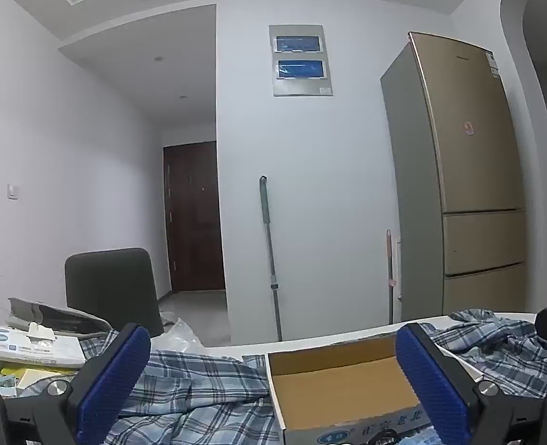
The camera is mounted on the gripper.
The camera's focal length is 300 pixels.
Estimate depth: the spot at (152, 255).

357 cm

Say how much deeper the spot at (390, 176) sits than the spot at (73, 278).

66 cm

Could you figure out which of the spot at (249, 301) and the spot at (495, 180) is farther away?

the spot at (249, 301)

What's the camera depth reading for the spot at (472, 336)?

38 cm

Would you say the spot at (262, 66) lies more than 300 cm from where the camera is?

no

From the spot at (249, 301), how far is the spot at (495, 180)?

135 cm

